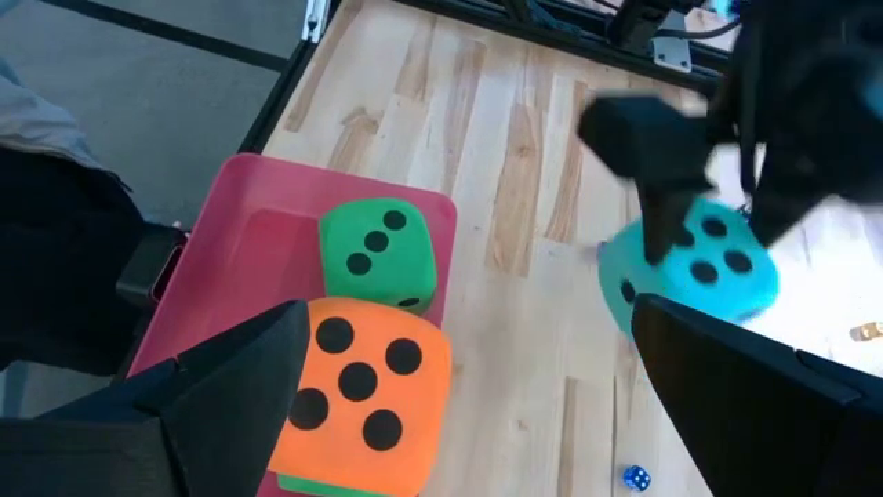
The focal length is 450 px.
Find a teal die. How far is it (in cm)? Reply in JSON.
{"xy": [715, 275], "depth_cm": 26.9}
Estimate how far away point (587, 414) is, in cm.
36.9
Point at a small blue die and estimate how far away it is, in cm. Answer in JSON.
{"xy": [636, 475], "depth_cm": 34.7}
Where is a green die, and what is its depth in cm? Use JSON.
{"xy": [375, 242], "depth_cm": 31.5}
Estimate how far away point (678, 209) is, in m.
0.24
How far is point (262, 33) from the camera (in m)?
1.63
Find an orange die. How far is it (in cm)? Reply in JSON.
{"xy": [356, 443], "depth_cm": 18.6}
